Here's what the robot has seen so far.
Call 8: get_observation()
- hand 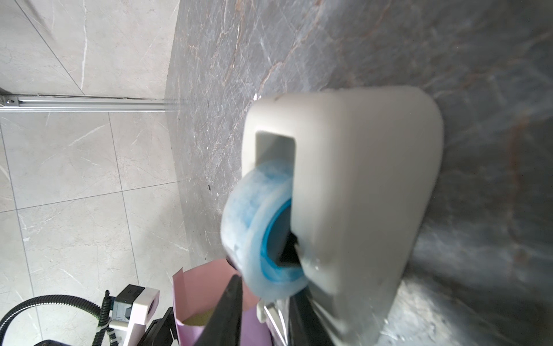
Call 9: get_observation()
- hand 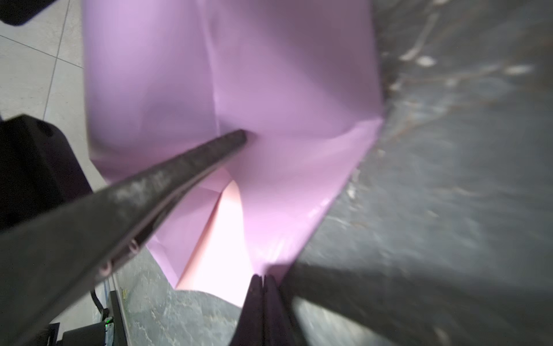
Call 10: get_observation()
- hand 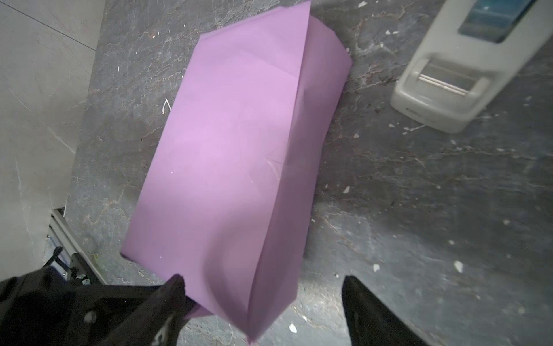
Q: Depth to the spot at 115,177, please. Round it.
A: Estimated at 0.38 m.
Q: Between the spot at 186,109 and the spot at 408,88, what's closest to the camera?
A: The spot at 408,88 is closer.
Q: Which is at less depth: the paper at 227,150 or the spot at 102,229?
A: Pretty sure it's the paper at 227,150.
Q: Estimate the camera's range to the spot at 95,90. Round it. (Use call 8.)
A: 0.60 m from the camera.
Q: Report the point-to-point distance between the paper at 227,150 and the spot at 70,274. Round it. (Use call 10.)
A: 0.53 m or so.
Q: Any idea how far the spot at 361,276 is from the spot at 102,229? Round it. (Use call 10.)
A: The distance is about 0.48 m.
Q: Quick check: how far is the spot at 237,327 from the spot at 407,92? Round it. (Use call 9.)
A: Just about 0.09 m.
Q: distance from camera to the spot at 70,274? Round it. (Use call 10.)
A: Roughly 0.42 m.
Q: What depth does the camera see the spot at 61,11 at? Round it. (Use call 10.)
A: Depth: 0.48 m.
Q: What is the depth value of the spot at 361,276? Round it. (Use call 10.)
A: Estimated at 0.16 m.
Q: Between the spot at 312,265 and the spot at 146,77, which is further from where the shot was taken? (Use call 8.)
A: I think the spot at 146,77.
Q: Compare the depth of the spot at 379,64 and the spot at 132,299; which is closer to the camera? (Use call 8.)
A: the spot at 379,64
